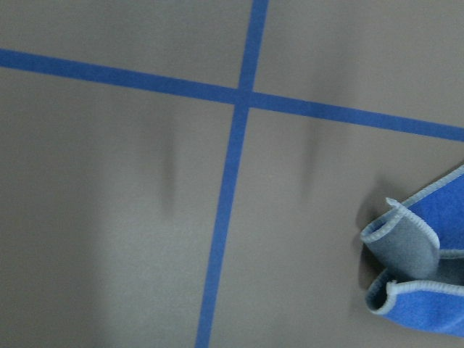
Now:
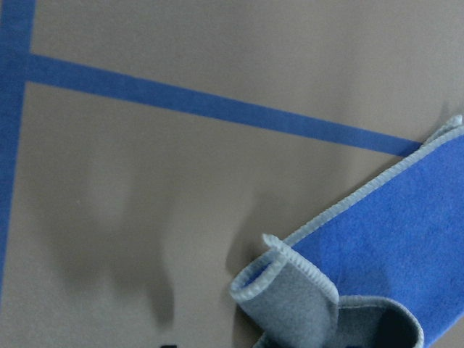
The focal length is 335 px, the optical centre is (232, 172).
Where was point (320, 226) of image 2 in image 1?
[423, 197]
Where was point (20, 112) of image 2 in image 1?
[245, 125]
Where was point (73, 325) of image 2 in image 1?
[263, 253]
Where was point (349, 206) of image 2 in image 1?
[446, 183]
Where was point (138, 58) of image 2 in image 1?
[308, 89]
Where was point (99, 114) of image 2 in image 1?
[285, 124]
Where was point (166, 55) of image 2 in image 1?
[324, 86]
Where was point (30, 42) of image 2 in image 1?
[253, 85]
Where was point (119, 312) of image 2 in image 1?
[288, 248]
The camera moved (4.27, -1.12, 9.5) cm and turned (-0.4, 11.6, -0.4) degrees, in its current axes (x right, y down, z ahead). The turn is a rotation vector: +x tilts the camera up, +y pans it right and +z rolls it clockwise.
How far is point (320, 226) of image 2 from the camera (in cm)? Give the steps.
Same point in image 1: (423, 197)
Lens distortion: small
With the camera's turn undone = (423, 197) rotated by (0.4, -11.6, 0.4) degrees = (341, 194)
Shift in y = 194 - 226 = -32 px
Pixels from centre = 194 - 172 = 22 px
Depth = (focal length * move down - pixels from centre * move ahead) / shift = (335 * (-1.12) - 22 * 9.5) / (-32) = (-375.2 - 209) / (-32) = -584.2 / (-32) = 18.3 cm
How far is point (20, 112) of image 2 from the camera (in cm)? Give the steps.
Same point in image 1: (245, 125)
Lens distortion: small
With the camera's turn undone = (245, 125) rotated by (0.4, -11.6, 0.4) degrees = (177, 122)
Shift in x = 177 - 20 = 157 px
Pixels from centre = 177 - 232 = -55 px
Depth = (focal length * move right - pixels from centre * move ahead) / shift = (335 * 4.27 - (-55) * 9.5) / 157 = (1430.45 - (-522.5)) / 157 = 1952.95 / 157 = 12.4 cm
